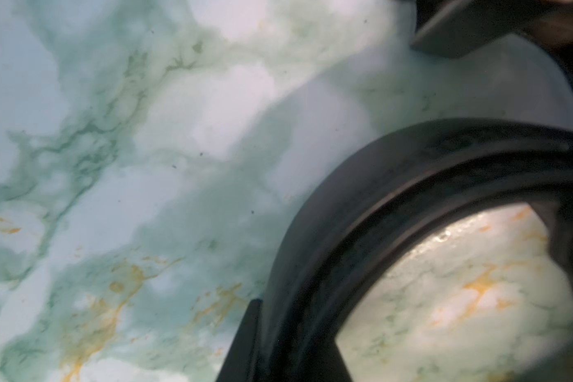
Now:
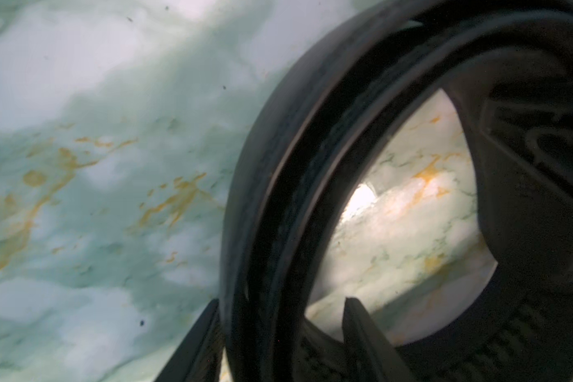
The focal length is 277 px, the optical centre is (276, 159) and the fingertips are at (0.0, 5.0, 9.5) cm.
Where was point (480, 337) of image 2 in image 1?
out of view
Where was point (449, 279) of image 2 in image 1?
out of view
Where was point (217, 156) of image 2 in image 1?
[251, 269]
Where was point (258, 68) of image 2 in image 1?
[282, 193]
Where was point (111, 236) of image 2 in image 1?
[171, 331]
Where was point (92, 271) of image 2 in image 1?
[158, 357]
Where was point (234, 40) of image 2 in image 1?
[258, 172]
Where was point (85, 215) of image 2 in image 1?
[152, 315]
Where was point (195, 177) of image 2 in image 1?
[233, 286]
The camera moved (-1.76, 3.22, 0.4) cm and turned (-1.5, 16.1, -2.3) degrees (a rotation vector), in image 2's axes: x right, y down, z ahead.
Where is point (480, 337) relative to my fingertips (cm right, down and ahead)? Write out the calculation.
Same point in image 1: out of view, so can't triangulate
Depth ≈ 11.2 cm
Right of the camera ≈ 8.2 cm
Down from the camera ≈ 6.8 cm
Offset = (right, down, depth) − fingertips = (8.2, 6.8, 11.2) − (0.0, 5.0, 9.5) = (8.2, 1.8, 1.7) cm
Is that point where the fingertips would close? no
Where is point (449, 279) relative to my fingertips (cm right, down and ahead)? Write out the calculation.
Same point in image 1: out of view, so can't triangulate
Depth ≈ 11.5 cm
Right of the camera ≈ 7.2 cm
Down from the camera ≈ 4.7 cm
Offset = (right, down, depth) − fingertips = (7.2, 4.7, 11.5) − (0.0, 5.0, 9.5) = (7.2, -0.3, 2.0) cm
Is that point where the fingertips would close? no
